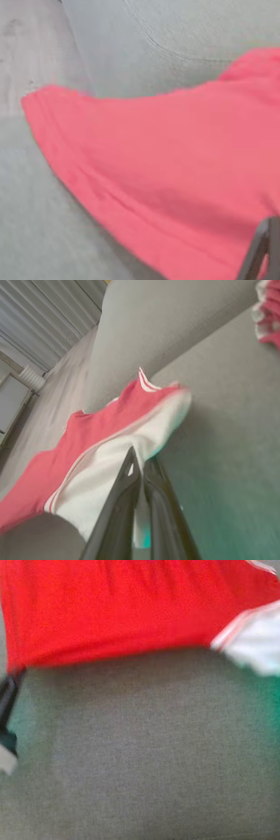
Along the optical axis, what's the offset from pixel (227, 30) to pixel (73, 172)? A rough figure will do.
-282 millimeters
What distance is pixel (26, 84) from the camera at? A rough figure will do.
1135 millimeters
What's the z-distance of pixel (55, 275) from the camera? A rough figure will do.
179 millimeters
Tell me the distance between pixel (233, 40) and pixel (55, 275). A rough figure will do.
394 millimeters
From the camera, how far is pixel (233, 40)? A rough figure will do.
498 millimeters
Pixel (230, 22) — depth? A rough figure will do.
521 millimeters
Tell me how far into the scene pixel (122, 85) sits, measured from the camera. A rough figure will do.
568 millimeters
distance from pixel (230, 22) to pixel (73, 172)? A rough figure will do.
368 millimeters
